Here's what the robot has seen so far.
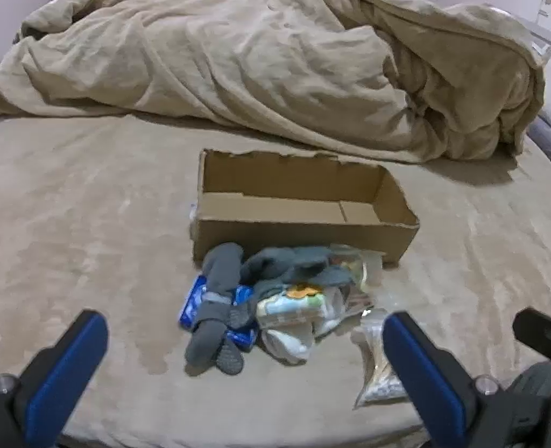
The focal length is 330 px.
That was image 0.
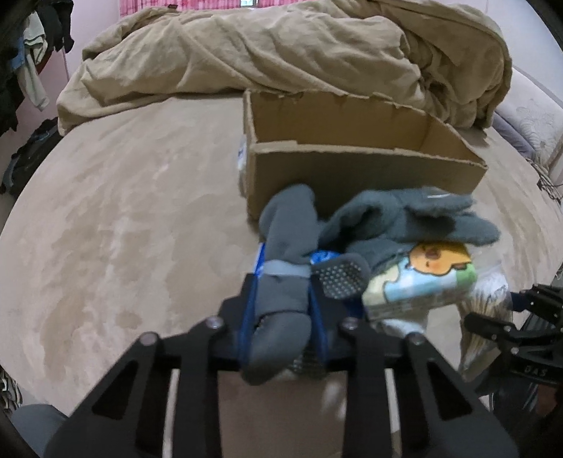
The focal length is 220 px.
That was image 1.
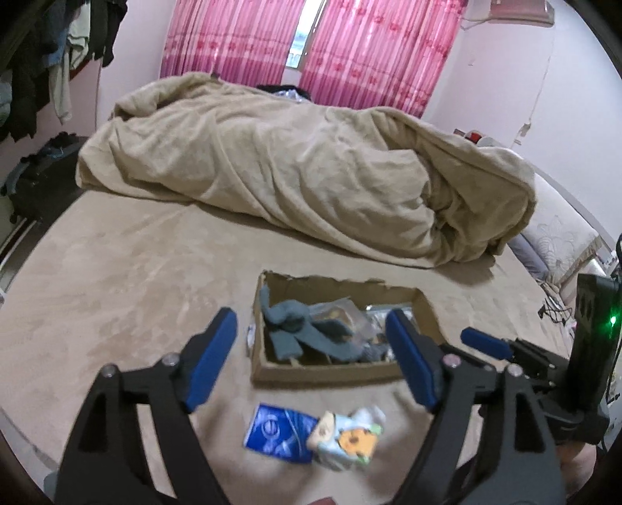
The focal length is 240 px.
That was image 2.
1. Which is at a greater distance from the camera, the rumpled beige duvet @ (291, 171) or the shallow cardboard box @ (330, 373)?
rumpled beige duvet
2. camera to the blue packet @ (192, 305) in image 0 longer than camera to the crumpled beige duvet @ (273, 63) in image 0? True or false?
false
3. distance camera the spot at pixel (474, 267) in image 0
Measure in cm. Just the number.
43.2
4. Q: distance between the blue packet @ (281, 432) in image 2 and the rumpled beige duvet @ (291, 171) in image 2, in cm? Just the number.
40.2
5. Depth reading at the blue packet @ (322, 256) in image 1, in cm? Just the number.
11.9
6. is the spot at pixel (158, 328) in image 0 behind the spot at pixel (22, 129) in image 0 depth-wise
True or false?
false
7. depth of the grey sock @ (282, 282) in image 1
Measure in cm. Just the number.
10.8
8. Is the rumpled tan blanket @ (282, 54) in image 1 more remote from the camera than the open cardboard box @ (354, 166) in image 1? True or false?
true
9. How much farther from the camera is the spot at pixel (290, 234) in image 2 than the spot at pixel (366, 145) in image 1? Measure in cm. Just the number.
21.4
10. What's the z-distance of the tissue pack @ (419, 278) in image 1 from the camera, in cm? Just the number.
9.1
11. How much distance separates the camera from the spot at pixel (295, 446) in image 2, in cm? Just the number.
18.4
